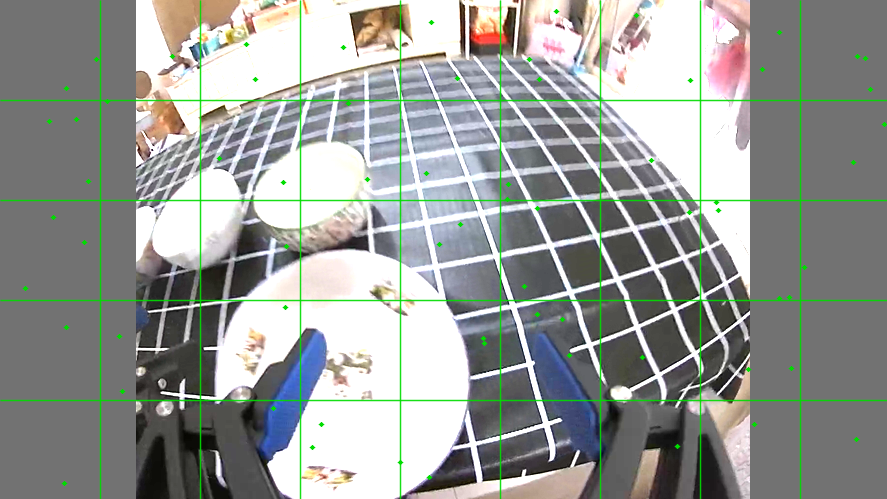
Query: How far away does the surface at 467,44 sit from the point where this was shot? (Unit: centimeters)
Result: Approx. 136.6 cm
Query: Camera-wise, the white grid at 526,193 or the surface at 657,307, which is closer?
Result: The surface at 657,307
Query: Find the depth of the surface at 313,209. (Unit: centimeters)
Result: Approx. 26.7 cm
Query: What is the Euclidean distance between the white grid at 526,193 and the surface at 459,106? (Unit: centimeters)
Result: Approx. 17.6 cm
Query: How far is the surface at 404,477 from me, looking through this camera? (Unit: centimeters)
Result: Approx. 13.2 cm
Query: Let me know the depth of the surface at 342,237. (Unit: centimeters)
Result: Approx. 22.4 cm
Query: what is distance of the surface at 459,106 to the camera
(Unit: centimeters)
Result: Approx. 37.4 cm
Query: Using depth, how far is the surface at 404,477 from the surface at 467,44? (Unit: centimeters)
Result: Approx. 176.8 cm
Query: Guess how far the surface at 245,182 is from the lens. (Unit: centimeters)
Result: Approx. 31.1 cm
